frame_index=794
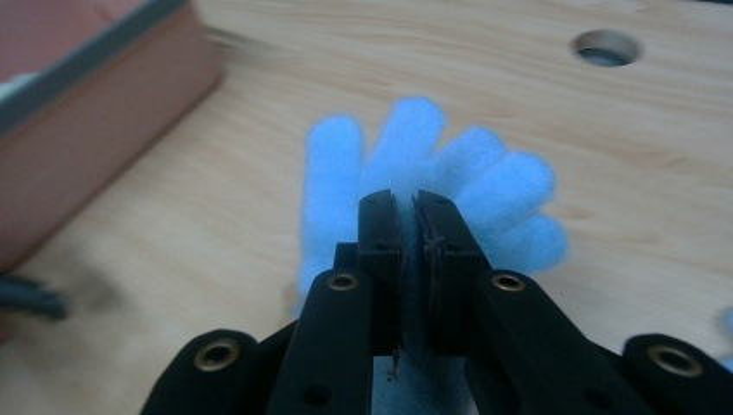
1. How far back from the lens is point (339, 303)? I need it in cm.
6.7
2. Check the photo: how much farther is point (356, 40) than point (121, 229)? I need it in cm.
8.9
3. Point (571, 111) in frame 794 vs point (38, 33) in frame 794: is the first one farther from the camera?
no
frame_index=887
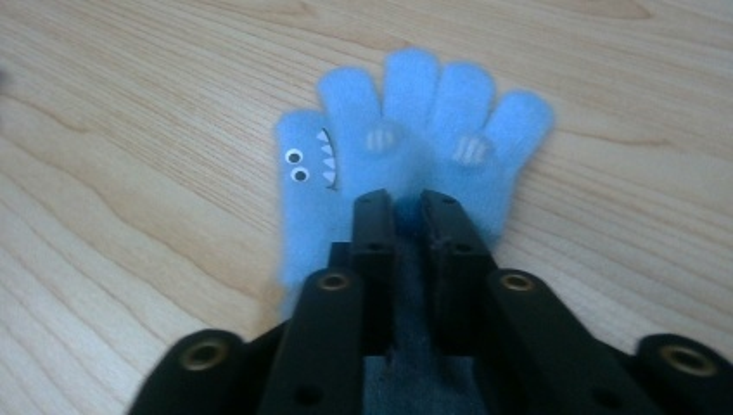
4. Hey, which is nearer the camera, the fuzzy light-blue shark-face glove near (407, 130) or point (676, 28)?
fuzzy light-blue shark-face glove near (407, 130)
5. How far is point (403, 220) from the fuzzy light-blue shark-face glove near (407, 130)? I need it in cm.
3.0
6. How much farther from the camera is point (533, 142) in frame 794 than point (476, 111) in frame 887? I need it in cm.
13.8
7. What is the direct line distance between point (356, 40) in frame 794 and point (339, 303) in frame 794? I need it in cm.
32.9
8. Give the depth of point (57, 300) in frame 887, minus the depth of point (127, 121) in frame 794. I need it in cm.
-16.4
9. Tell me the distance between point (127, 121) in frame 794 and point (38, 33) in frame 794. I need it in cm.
18.3
